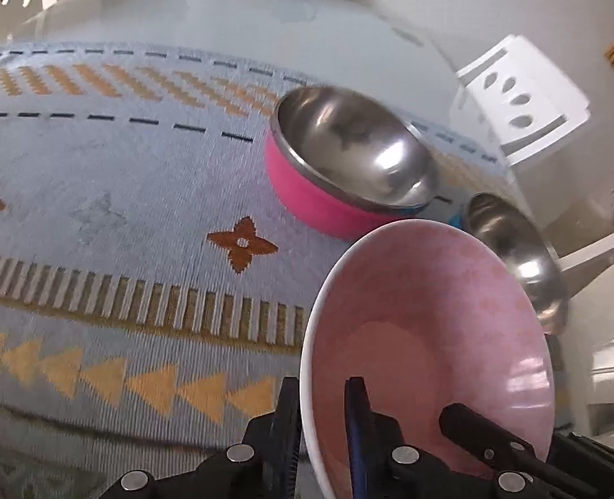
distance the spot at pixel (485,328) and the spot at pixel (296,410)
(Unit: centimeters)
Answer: 12.4
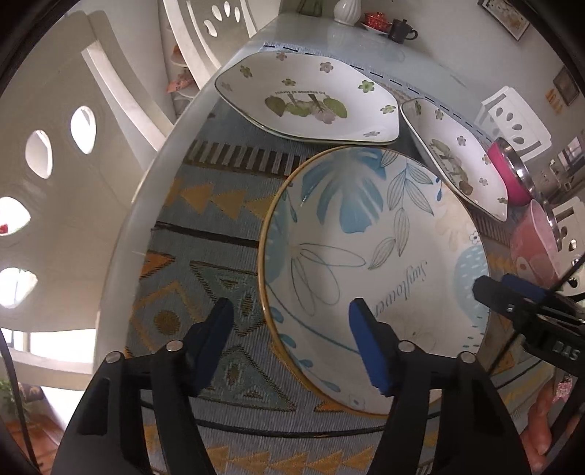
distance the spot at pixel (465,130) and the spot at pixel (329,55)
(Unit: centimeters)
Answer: 26.7
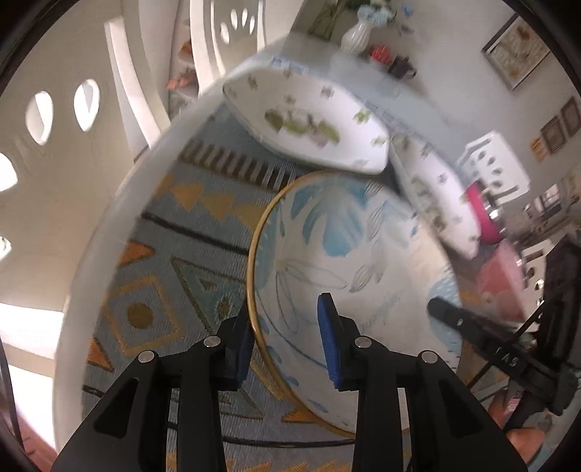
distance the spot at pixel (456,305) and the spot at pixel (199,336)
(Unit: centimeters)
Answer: 19.1
